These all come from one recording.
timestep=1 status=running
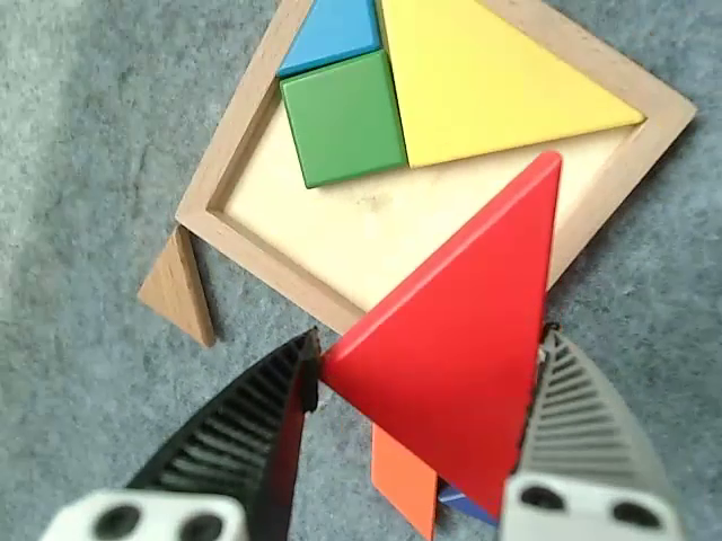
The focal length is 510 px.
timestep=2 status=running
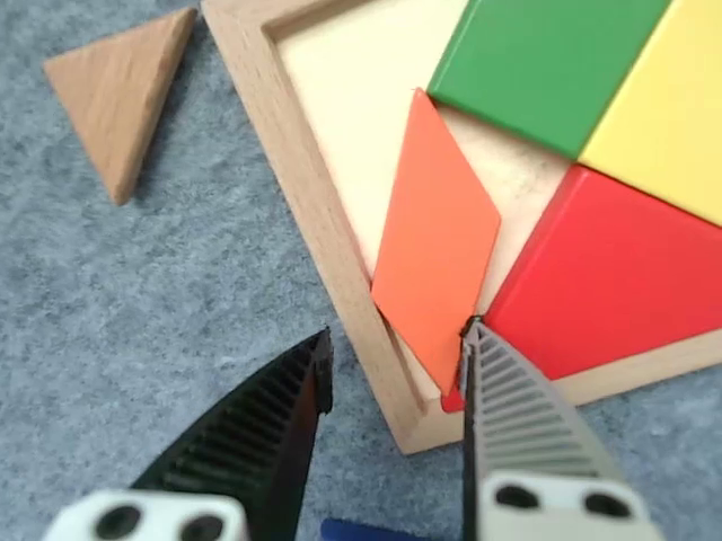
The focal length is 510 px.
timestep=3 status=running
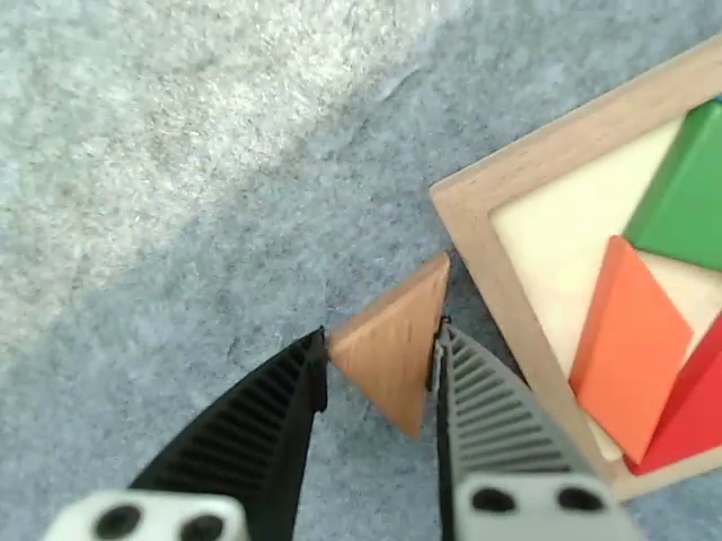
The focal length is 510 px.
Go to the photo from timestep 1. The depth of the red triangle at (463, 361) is 12 cm.
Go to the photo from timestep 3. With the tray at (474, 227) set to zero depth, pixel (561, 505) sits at -5 cm.
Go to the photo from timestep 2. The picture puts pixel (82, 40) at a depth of 11 cm.
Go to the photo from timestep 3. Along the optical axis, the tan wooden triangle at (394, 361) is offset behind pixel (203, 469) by 4 cm.
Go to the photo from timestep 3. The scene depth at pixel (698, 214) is 12 cm.
